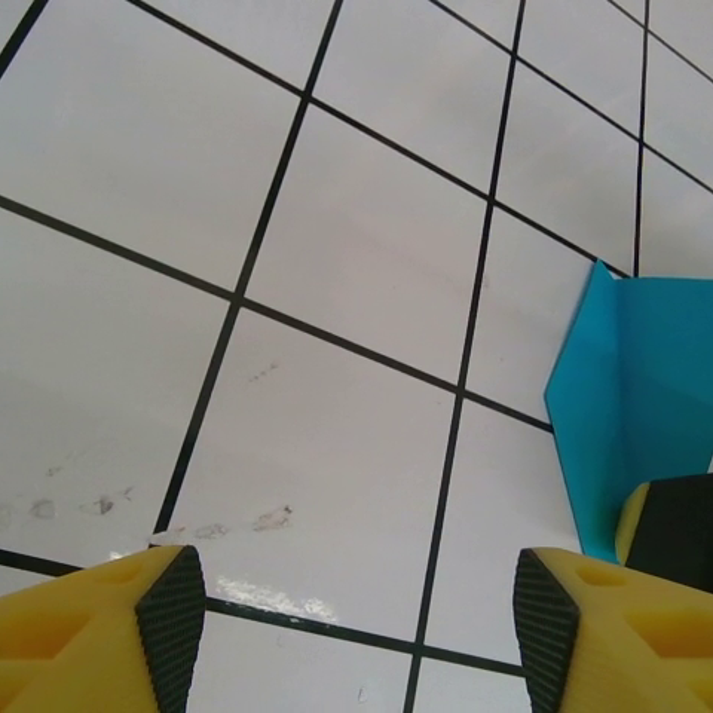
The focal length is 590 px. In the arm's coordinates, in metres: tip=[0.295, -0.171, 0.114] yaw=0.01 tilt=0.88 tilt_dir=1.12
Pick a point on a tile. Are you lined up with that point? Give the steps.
Tile: pixel (88, 134)
Going straight down, the gripper lands at: (196, 558)
Offset right in the picture ≈ -0.050 m
Offset up in the picture ≈ 0.141 m
Picture right, in the arm's axes = (cos(yaw), sin(yaw)) = (cos(0.01), sin(0.01)) = (1.000, 0.010)
Picture up, in the arm's axes = (-sin(yaw), cos(yaw)) = (-0.010, 1.000)
Move = offset right * picture right + offset up * picture up = -0.050 * (1.000, 0.010) + 0.141 * (-0.010, 1.000) = (-0.051, 0.140) m
Goal = tip + move = (0.295, -0.171) + (-0.051, 0.140) = (0.244, -0.031) m
Length of the move = sqrt((-0.051)^2 + 0.140^2) = 0.149 m
Lined up (within 0.02 m)? 0.149 >= 0.02, so no
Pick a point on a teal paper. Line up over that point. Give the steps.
Teal paper: pixel (639, 392)
Going straight down, the gripper lands at: (196, 558)
Offset right in the picture ≈ 0.207 m
Offset up in the picture ≈ 0.075 m
Picture right, in the arm's axes = (cos(yaw), sin(yaw)) = (cos(0.01), sin(0.01)) = (1.000, 0.010)
Picture up, in the arm's axes = (-sin(yaw), cos(yaw)) = (-0.010, 1.000)
Move = offset right * picture right + offset up * picture up = 0.207 * (1.000, 0.010) + 0.075 * (-0.010, 1.000) = (0.206, 0.077) m
Goal = tip + move = (0.295, -0.171) + (0.206, 0.077) = (0.501, -0.094) m
Length of the move = sqrt(0.206^2 + 0.077^2) = 0.220 m
Lined up before the move (within 0.02 m)? 0.220 >= 0.02, so no
